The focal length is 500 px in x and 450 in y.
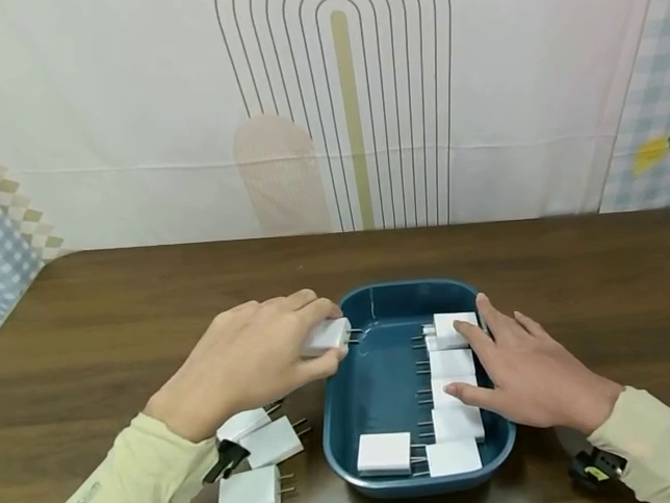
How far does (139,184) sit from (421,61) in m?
0.399

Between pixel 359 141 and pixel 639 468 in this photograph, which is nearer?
pixel 639 468

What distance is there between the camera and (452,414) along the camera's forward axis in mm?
466

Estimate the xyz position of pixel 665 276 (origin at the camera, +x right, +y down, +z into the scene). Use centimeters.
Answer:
(44.0, 3.6, 59.1)

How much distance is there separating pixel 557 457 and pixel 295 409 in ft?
0.855

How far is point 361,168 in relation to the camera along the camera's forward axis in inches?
26.33

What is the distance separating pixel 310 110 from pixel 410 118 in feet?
0.397

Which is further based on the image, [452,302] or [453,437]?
[452,302]

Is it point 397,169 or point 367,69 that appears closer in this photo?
point 367,69

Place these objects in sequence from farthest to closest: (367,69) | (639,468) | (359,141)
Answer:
(359,141)
(367,69)
(639,468)

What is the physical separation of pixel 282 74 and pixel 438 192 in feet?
0.871

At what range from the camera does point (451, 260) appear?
0.661 meters

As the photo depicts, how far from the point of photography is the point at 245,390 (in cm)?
38.5

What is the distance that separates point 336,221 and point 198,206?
184mm

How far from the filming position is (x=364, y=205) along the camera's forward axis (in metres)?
0.712

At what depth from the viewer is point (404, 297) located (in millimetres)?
633

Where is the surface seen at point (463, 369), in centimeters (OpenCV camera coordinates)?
(13.2, 13.6, 50.1)

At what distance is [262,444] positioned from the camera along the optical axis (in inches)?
18.96

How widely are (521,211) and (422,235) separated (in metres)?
0.159

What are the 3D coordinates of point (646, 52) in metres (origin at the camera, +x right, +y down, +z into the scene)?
(0.365, -0.264, 0.528)

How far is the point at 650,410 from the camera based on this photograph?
33.5 cm

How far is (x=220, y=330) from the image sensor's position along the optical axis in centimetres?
41.6

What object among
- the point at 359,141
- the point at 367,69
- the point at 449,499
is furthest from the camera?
the point at 359,141
